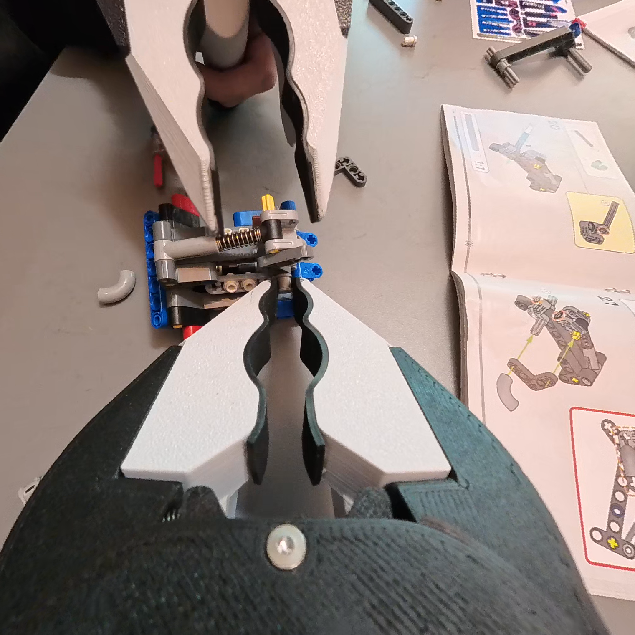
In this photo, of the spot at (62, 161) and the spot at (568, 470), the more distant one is the spot at (62, 161).
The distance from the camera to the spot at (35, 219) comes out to 6.9 inches.
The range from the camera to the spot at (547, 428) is 6.2 inches.
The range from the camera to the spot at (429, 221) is 8.0 inches.
